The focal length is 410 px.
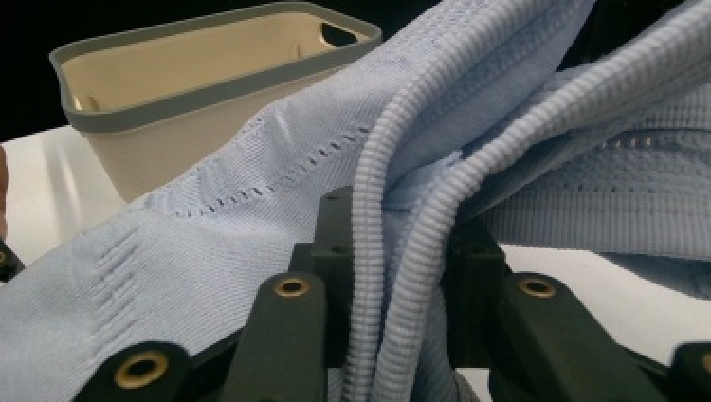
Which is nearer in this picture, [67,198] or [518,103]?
[518,103]

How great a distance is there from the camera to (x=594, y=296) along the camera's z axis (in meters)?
0.24

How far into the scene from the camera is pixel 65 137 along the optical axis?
42.9 centimetres

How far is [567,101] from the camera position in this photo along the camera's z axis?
7.1cm

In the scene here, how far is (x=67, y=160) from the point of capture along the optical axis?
1.296 ft

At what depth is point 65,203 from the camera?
1.117 ft

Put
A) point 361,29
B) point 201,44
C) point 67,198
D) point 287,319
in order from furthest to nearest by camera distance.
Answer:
point 201,44
point 361,29
point 67,198
point 287,319

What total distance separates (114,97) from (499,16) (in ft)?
1.49

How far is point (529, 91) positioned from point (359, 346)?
58 millimetres

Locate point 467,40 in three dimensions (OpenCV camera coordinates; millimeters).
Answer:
(20, -29, 74)

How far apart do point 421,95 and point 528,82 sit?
0.02 meters

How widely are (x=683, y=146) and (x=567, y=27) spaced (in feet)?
0.12

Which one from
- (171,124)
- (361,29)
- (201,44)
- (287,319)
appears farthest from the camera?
(201,44)

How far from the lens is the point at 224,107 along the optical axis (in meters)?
0.31

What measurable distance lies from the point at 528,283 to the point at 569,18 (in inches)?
1.95

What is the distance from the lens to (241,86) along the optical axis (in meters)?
0.31

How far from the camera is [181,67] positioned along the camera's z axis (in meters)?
0.45

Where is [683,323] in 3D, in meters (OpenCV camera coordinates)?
(0.180, 0.067, 0.226)

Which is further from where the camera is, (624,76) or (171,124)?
(171,124)

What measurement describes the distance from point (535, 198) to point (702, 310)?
219 millimetres

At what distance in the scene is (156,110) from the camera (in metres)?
0.28

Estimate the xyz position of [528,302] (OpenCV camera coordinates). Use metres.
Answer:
(0.028, 0.016, 0.067)

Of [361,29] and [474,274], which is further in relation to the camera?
[361,29]
